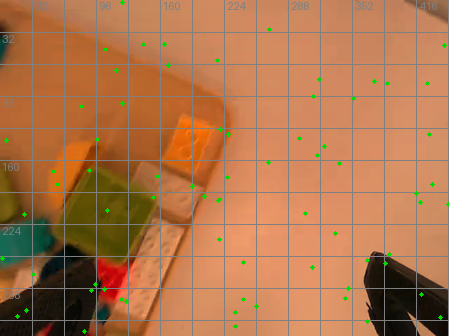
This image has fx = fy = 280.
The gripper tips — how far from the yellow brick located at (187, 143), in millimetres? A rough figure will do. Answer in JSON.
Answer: {"estimate_mm": 176}
